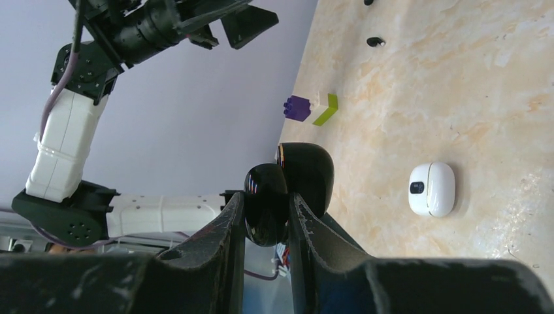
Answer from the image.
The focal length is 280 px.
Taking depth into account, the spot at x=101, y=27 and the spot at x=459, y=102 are 41.1 cm apart.
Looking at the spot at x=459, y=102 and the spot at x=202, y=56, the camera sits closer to the spot at x=459, y=102.
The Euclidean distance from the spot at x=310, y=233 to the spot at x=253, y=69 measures 73.8 cm.
